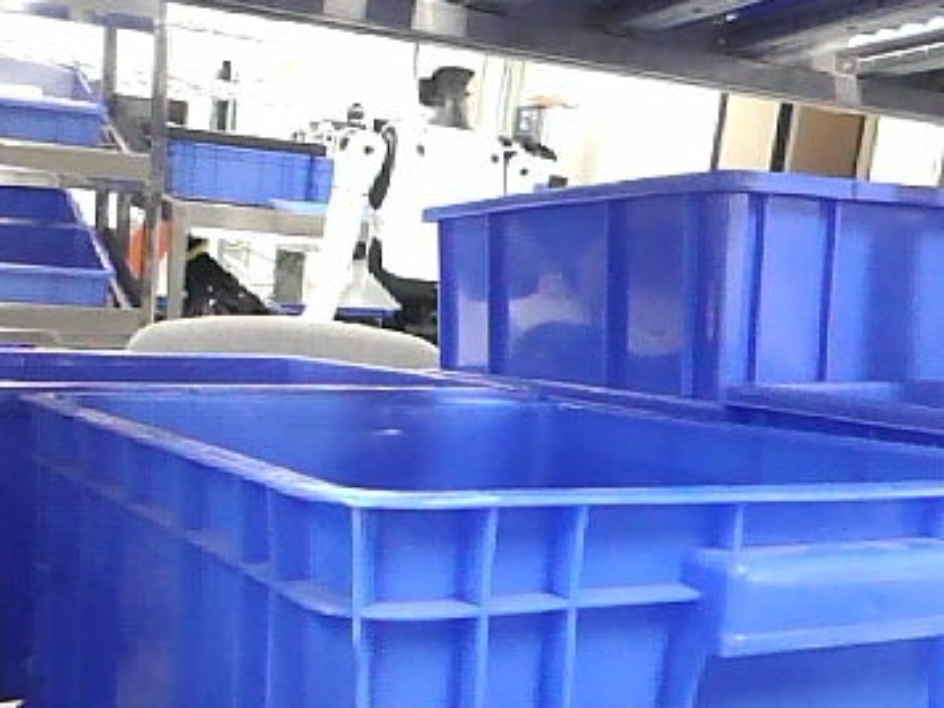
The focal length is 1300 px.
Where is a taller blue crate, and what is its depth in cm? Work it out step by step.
Location: (741, 287)
Edges: (745, 173), (745, 385)
Apparent size = 385 − 173 = 212 px
True size ≈ 14.6 cm
Depth = focal length × true size ÷ apparent size = 1300 × 14.6 ÷ 212 = 89.5 cm
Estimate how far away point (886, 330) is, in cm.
96.0
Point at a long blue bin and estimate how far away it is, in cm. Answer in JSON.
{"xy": [566, 648], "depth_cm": 34.1}
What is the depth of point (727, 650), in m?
0.350
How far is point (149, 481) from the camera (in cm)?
45.6
